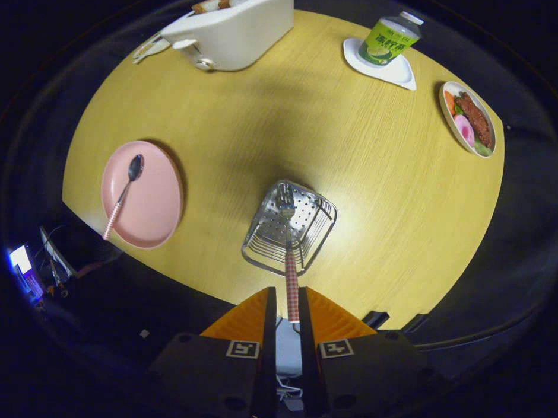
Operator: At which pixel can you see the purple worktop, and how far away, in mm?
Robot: can't see any purple worktop
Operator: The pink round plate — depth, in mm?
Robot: 288
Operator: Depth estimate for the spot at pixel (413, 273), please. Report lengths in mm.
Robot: 287
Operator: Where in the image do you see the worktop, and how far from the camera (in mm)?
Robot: (380, 172), 255 mm
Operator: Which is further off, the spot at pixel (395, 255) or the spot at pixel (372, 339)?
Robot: spot at pixel (395, 255)
